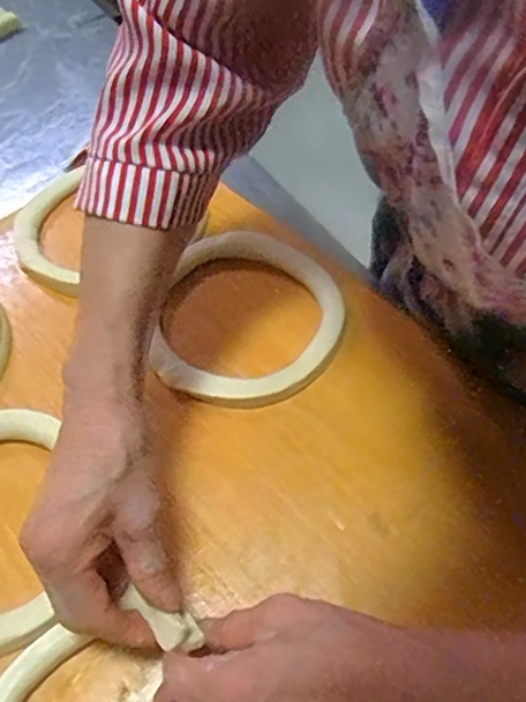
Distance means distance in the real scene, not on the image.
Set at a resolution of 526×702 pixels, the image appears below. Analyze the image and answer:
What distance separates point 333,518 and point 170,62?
287 millimetres

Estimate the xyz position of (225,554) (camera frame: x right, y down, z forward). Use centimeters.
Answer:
(-2.4, 12.6, 41.1)

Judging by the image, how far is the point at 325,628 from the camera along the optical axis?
316 millimetres

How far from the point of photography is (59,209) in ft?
1.906

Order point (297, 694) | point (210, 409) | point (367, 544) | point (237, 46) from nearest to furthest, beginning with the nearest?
point (297, 694)
point (237, 46)
point (367, 544)
point (210, 409)

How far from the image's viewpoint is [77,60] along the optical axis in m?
0.732

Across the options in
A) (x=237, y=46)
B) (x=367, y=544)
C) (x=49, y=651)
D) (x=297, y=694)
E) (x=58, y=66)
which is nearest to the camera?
(x=297, y=694)

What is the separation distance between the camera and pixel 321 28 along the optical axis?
276mm

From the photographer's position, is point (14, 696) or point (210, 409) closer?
point (14, 696)

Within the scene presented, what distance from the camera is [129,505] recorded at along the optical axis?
0.334 metres

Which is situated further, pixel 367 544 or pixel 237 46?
pixel 367 544

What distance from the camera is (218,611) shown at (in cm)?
39.3

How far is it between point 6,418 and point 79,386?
13.7 cm

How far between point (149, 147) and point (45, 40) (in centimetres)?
54.3

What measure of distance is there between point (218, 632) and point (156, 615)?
0.034 m

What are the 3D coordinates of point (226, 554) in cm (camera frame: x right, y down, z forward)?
(-2.3, 12.6, 41.1)

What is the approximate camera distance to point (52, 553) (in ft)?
1.034

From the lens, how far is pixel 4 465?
17.59 inches

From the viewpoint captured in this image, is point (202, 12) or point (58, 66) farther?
point (58, 66)

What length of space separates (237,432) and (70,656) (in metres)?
0.169

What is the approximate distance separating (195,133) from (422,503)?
26.6 centimetres

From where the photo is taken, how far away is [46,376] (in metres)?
0.490

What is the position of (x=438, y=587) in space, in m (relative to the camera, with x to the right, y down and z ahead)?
(0.102, 0.138, 0.392)
